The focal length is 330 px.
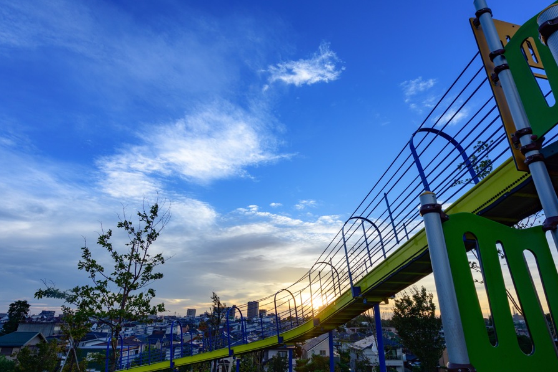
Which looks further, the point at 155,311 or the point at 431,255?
the point at 155,311

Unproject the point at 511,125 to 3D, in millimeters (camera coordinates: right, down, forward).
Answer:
(2284, -593, 3137)

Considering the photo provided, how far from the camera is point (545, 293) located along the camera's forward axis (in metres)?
2.62

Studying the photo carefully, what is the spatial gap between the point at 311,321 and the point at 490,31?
412 inches

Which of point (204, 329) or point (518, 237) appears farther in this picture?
point (204, 329)

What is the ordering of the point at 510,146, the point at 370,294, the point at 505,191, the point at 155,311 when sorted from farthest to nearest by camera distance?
the point at 155,311, the point at 370,294, the point at 505,191, the point at 510,146

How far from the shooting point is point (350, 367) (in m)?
32.6

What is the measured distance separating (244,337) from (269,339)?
1331mm

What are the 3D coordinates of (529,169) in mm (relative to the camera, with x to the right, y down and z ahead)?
(2221, -143, 2829)

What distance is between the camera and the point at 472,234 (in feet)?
8.87

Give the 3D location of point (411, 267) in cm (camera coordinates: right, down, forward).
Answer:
(260, 158, 635)

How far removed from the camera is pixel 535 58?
3.34 m

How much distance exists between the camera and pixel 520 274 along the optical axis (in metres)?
2.61

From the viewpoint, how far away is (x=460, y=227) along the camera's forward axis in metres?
2.61

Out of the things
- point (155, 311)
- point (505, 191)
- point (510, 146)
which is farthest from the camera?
point (155, 311)

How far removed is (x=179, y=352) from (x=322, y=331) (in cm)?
878

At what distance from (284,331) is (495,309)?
39.9 ft

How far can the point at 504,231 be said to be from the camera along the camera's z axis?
269cm

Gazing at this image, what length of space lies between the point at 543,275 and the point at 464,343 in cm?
102

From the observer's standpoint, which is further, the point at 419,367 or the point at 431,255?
the point at 419,367

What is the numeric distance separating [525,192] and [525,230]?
3.78 feet

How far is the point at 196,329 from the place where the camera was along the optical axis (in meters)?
28.6

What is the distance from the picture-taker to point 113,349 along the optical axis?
1025 cm
